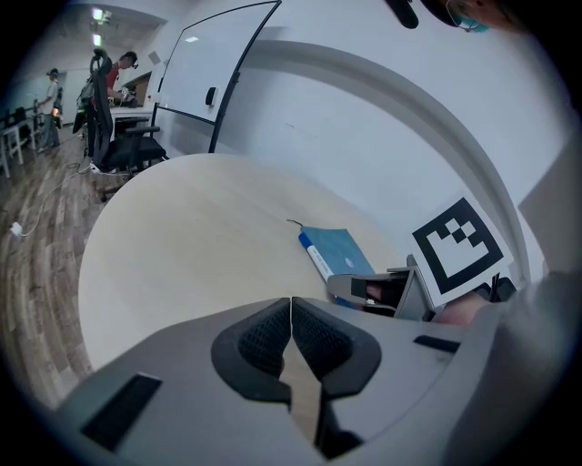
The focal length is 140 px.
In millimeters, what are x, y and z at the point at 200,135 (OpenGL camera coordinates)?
(-932, 993, -1093)

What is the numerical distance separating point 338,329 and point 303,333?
0.129ft

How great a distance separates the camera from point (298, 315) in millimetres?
94

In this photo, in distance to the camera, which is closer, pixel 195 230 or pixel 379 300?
pixel 379 300

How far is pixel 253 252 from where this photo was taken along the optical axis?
20.8cm

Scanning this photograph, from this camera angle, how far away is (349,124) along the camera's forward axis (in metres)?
0.66

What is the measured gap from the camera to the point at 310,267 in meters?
0.24

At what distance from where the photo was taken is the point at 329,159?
792mm

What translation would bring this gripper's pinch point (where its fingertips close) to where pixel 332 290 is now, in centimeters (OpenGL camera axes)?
(4.8, -2.7, -6.2)

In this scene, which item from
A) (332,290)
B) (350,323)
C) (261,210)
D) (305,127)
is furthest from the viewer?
(305,127)

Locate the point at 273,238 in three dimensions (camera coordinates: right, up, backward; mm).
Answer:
(-33, -14, -252)

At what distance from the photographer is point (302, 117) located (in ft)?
2.44

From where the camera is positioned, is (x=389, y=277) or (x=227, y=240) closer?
(x=389, y=277)

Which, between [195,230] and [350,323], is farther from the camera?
[195,230]

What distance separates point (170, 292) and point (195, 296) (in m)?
0.03

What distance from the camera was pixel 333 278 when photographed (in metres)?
0.17

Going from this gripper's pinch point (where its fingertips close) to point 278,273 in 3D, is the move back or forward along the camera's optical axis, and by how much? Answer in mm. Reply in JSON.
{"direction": "forward", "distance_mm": 89}

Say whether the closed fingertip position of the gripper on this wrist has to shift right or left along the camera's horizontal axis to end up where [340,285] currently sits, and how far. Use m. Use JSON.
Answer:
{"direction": "right", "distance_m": 0.054}

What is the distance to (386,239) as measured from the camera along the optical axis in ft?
2.07

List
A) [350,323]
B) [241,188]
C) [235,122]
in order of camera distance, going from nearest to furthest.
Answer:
1. [350,323]
2. [241,188]
3. [235,122]

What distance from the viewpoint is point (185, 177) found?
0.27 metres

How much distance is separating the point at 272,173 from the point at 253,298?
0.55 m

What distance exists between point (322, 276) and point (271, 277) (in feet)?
0.31

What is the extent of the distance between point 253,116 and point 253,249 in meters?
1.13

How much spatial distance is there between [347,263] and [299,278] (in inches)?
5.17

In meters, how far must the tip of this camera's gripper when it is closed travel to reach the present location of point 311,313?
0.03

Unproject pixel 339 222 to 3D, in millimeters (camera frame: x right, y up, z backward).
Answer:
(174, 31, -473)
